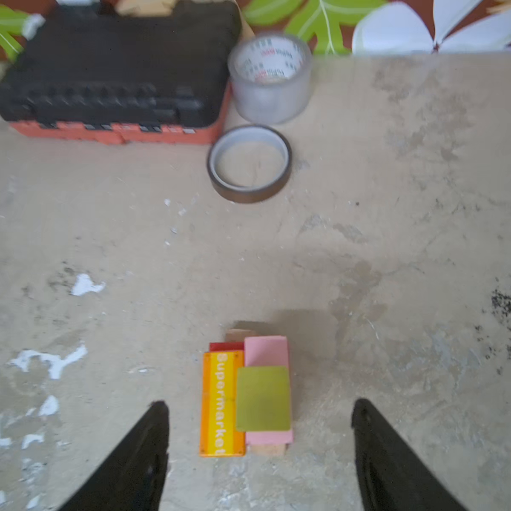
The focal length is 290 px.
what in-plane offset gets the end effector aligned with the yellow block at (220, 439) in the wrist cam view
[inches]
left by 0.8 in / down by 3.4 in

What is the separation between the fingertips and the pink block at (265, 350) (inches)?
roughly 4.0 in

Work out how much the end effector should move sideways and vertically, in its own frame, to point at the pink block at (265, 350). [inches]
right by 0.3 in / down by 2.2 in

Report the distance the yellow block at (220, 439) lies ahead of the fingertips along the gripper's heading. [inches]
roughly 1.9 in

